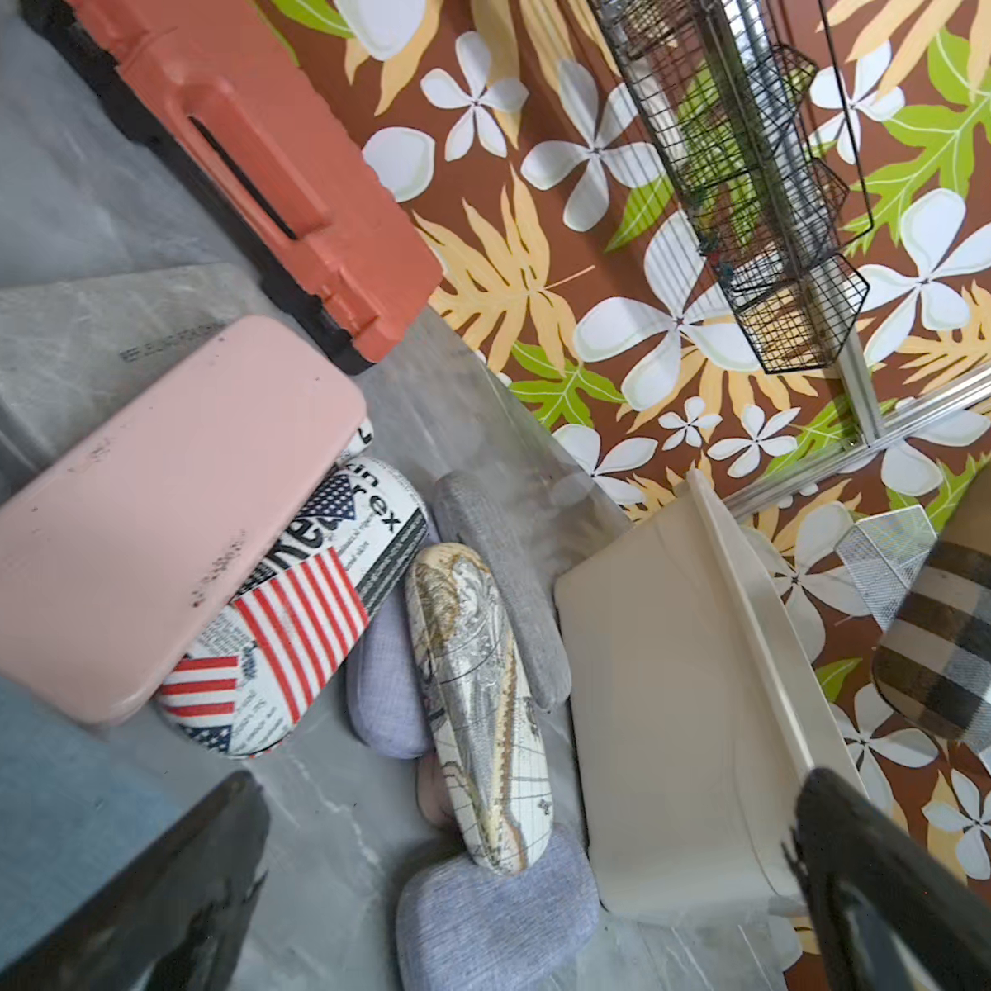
<question>Relative to the pink case at <89, 580>, is the plaid case at <959, 655> farther from or closer to the camera?
A. farther B. closer</question>
<answer>A.</answer>
<question>Where is the grey case at <56, 353> relative to the plaid case at <959, 655> in the image, left or right?
A. right B. left</question>
<answer>B.</answer>
<question>Given the pink case at <89, 580>, is the plaid case at <959, 655> left or right of it in the image?
A. right B. left</question>
<answer>A.</answer>
<question>Which direction on screen, down or up, brings the plaid case at <959, 655> to the grey case at <56, 353>?
A. down B. up</question>
<answer>B.</answer>
<question>Choose up or down. In the frame, which way is the grey case at <56, 353> from the pink case at <89, 580>?
A. down B. up</question>
<answer>B.</answer>
